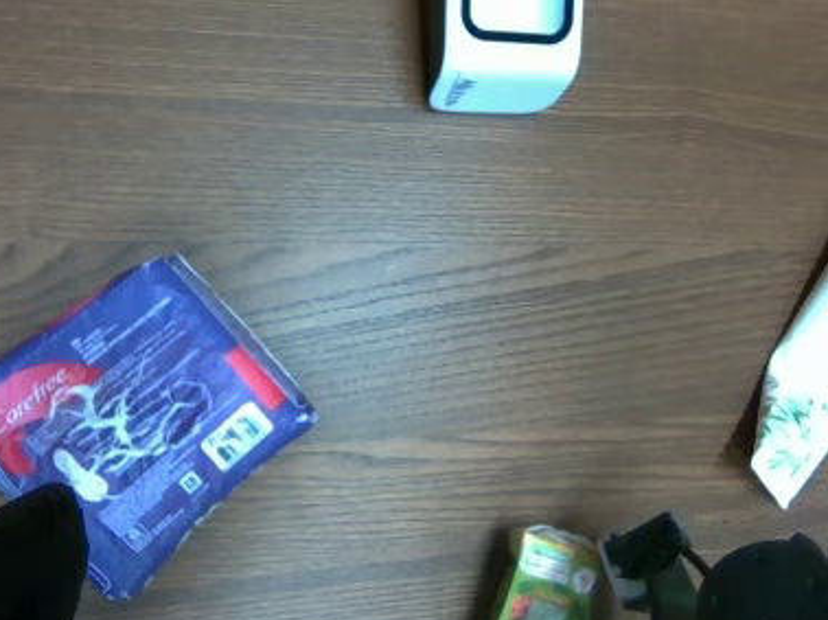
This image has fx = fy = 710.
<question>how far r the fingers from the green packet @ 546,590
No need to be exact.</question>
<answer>~38 cm.</answer>
